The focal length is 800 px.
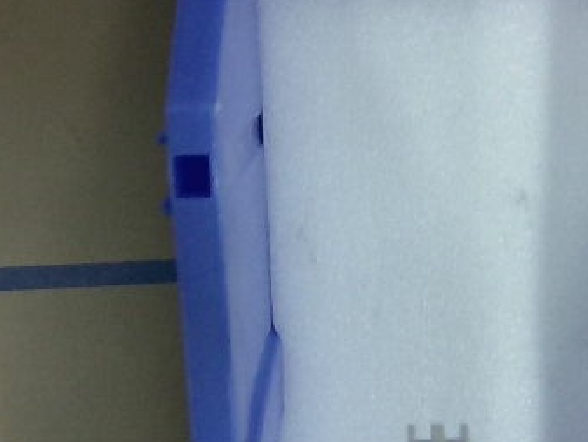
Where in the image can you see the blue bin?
(213,157)

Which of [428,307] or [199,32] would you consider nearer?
[199,32]

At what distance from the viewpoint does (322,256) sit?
0.31 meters

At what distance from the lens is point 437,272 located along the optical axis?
0.31 metres

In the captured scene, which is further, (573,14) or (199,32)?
(573,14)

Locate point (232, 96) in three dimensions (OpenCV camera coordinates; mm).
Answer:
(-17, -36, 234)

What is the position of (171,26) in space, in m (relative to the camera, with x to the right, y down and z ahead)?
(-0.047, -0.075, 0.320)

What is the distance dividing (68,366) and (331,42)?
176 mm

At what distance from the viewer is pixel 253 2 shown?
279 millimetres

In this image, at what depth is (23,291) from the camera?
0.34m

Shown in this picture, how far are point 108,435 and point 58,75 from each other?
0.15 metres

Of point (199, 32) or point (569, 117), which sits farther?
point (569, 117)

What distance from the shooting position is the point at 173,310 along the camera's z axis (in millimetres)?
344

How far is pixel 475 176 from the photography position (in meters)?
0.30

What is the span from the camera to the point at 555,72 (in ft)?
0.97

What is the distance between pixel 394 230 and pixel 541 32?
92 millimetres

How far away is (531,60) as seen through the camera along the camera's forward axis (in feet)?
0.96

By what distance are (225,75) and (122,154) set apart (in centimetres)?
12.1
